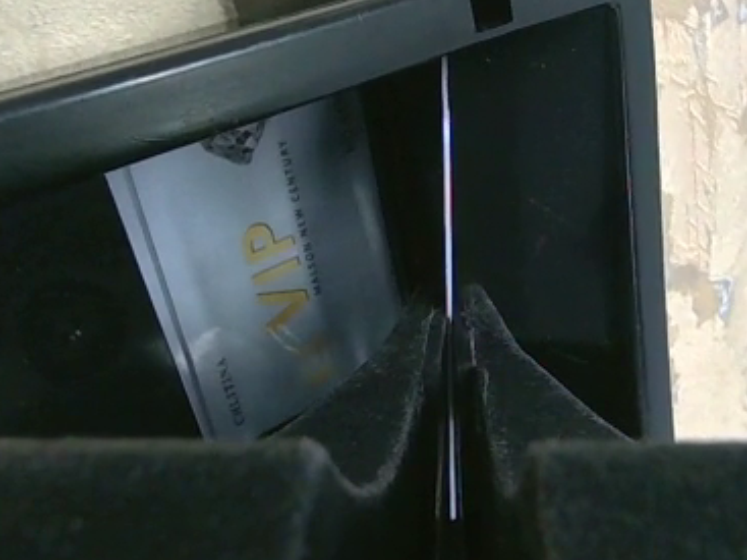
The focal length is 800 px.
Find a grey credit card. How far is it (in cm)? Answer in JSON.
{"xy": [253, 225], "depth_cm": 17.2}
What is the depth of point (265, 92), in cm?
9.0
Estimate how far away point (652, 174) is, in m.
0.141
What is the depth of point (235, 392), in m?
0.179
